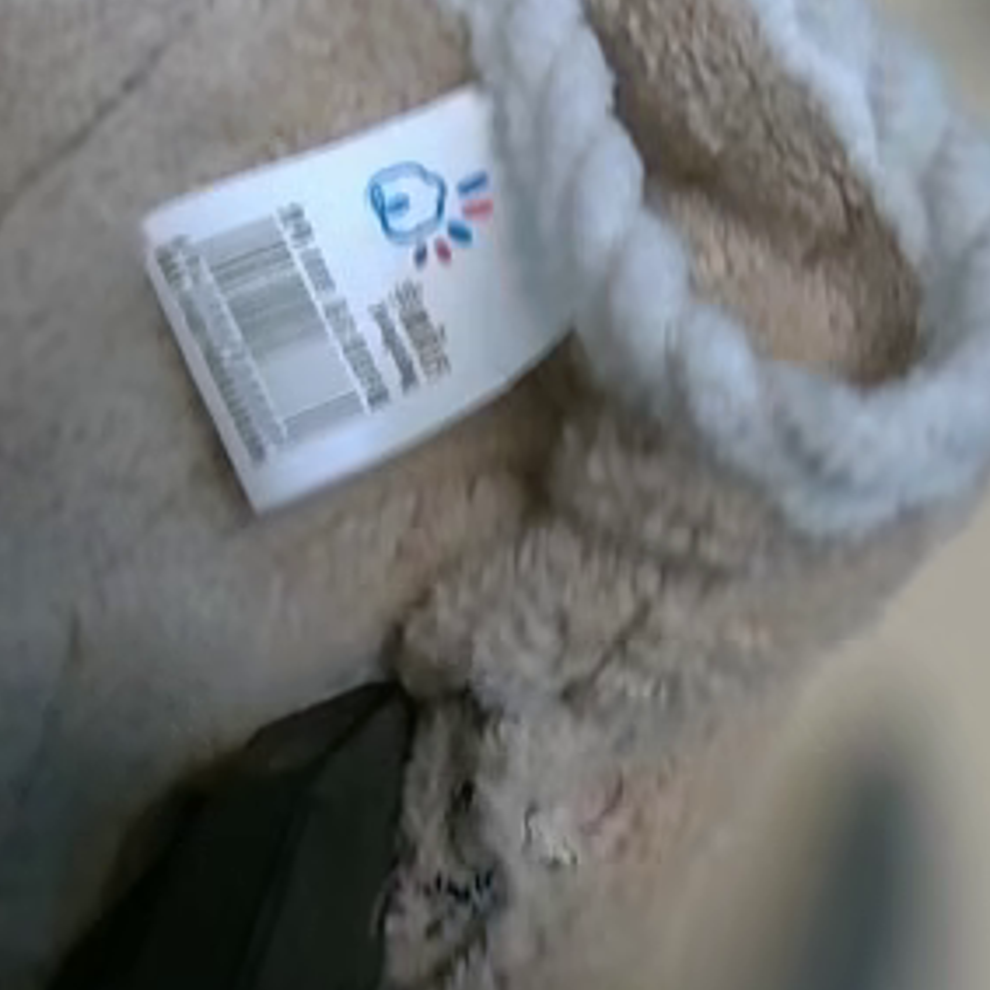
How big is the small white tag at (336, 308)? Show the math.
Physical size ≈ 2.7 cm
Edge pixels: (191, 367), (506, 241)
Size in the image = √((506 - 191)² + (367 - 241)²) = 339 px
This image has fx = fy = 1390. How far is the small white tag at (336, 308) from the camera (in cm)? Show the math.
Distance from the camera = focal length · physical size / size in the image = 1390 · 2.7 / 339 = 11.1 cm
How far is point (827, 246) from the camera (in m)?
0.11
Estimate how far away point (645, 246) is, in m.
0.10
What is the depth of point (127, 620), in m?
0.11
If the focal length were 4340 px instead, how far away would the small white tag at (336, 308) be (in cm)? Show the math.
Distance from the camera = focal length · physical size / size in the image = 4340 · 2.7 / 339 = 34.6 cm
